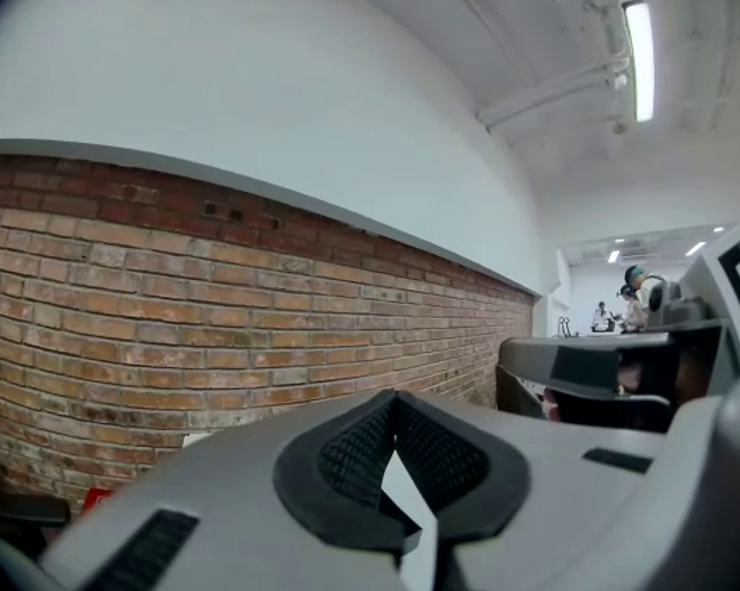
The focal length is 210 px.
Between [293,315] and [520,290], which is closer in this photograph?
[293,315]

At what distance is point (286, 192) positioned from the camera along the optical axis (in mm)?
529

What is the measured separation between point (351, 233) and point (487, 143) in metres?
1.614

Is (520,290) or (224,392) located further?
(520,290)

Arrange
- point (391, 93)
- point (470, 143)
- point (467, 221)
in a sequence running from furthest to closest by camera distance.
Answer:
point (470, 143), point (467, 221), point (391, 93)

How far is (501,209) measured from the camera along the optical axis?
1.404m

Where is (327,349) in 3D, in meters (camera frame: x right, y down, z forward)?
(-0.147, 0.184, 0.710)

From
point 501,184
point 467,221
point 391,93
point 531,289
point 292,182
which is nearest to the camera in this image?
point 292,182

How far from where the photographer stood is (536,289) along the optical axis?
1.982m

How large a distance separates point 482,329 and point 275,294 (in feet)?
4.405

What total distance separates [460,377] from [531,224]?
2.123 m

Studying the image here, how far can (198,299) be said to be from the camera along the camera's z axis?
497 millimetres

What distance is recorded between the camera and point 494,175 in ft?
4.560

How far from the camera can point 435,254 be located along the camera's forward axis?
3.263 ft

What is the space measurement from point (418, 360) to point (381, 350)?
0.771 ft

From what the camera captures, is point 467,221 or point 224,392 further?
point 467,221

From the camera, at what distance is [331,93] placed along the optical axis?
57.3 centimetres

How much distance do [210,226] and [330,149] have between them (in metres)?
0.420

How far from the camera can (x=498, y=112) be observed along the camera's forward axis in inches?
49.38

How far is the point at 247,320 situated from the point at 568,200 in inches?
143.83

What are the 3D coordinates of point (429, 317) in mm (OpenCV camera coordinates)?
(296, 111, 1025)

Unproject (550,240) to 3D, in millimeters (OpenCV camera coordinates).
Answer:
(2431, -745, 2226)

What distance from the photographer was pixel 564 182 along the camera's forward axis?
6.766ft
